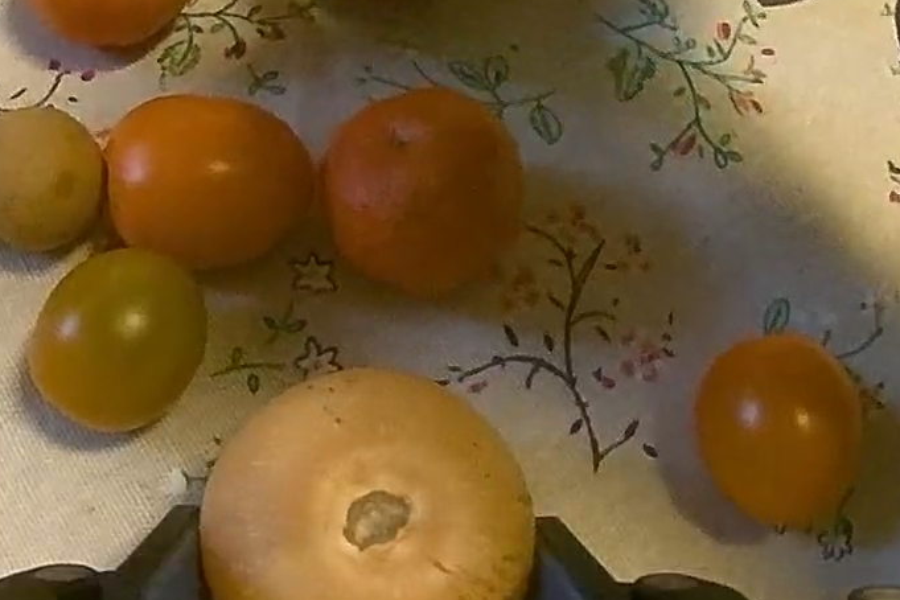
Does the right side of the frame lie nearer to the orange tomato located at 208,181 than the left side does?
No
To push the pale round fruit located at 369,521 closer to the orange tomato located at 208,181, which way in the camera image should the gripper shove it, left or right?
Left
